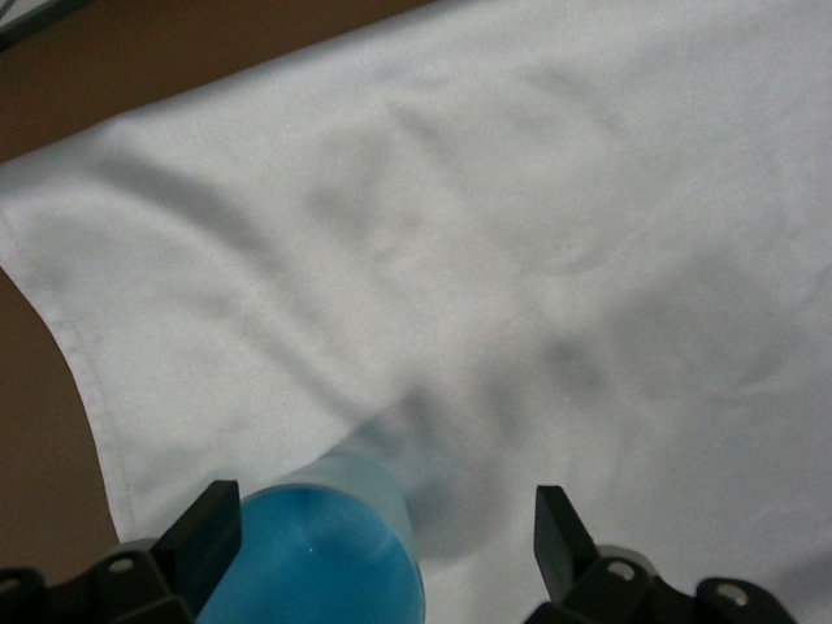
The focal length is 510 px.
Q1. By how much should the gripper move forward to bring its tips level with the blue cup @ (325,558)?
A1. 67 mm.

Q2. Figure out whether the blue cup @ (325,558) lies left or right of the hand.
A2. Left.

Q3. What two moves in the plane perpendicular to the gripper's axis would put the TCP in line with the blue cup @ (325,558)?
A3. Left: 34 mm, down: 57 mm.

